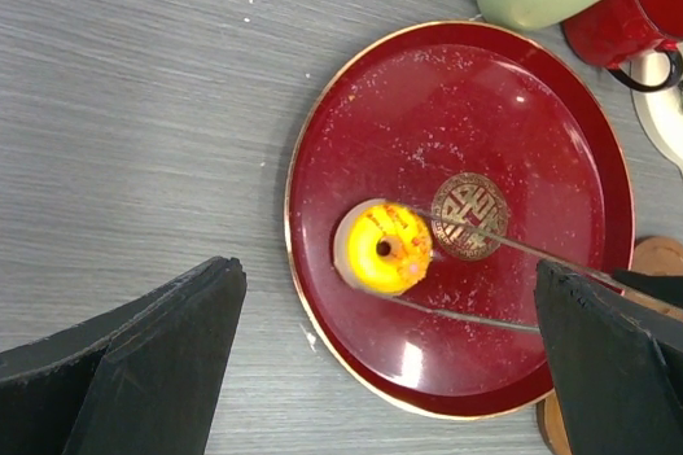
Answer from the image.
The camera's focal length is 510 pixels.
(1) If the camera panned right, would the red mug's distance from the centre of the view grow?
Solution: no
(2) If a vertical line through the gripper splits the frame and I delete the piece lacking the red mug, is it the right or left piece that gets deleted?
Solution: left
